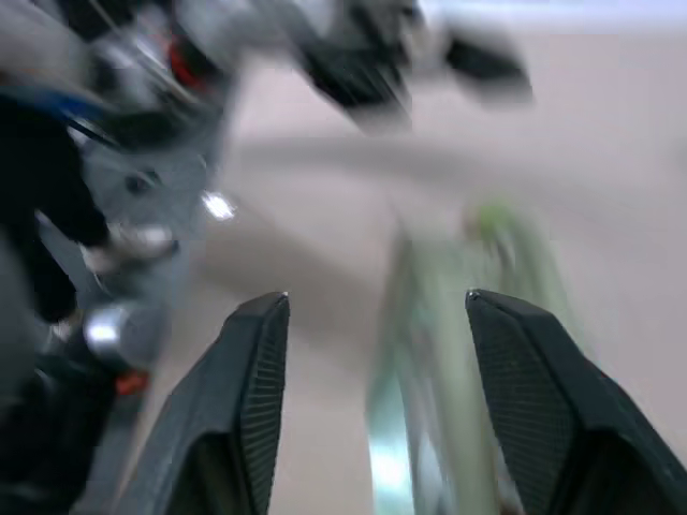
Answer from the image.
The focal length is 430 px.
Along the camera's viewing axis, point (165, 74) is 348 millimeters out.
When point (166, 47) and point (554, 482) are compared by distance to the camera, the closer is point (554, 482).
In this image, the depth of point (190, 382) is roughly 66 millimeters.
The camera is separated from point (515, 462) by 76 millimeters.
Point (252, 361) appears at a camera distance of 69 millimeters.
From where the picture was taken, point (527, 365) is about 72 millimeters away.
